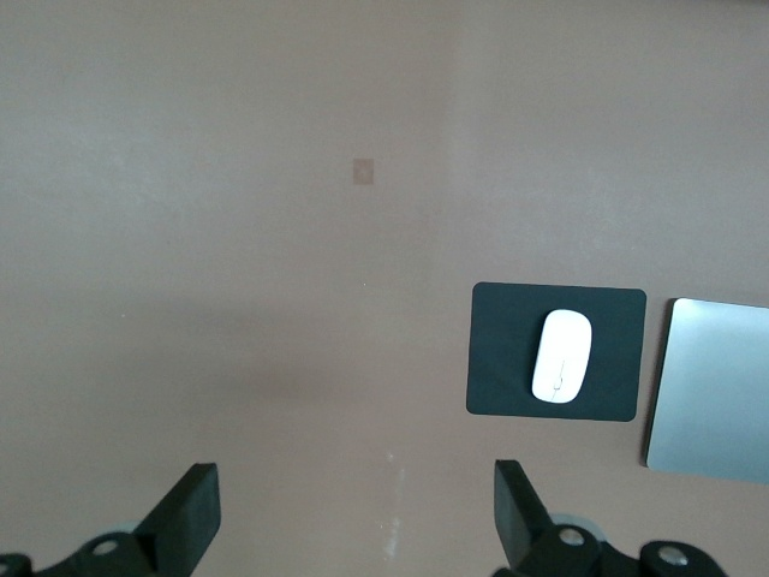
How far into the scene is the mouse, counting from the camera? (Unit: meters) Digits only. 0.551
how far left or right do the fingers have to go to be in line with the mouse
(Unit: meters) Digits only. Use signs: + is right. +0.217
